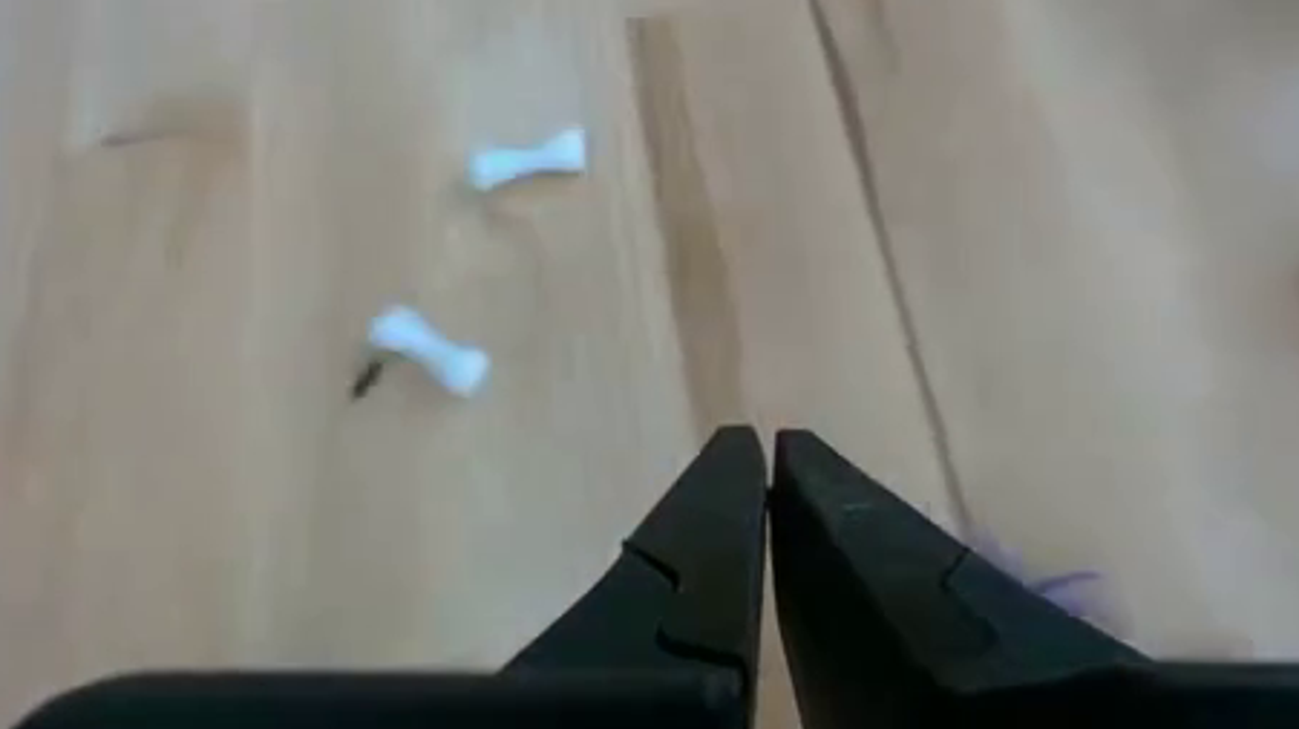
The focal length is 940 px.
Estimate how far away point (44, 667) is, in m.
0.164
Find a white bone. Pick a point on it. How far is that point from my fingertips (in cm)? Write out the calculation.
Where the fingertips would meet: at (783, 483), depth ≈ 10.9 cm
White bone: at (401, 332), depth ≈ 18.5 cm
Forward = object depth − fingertip depth = 18.5 − 10.9 = 7.6 cm
Right of the fingertips ≈ -6.8 cm
Down from the fingertips ≈ -1.7 cm
Straight-line distance = √(forward² + right² + down²) = √(7.6² + (-6.8)² + (-1.7)²) = 10.3 cm
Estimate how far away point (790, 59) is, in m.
0.212
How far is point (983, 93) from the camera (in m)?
0.206
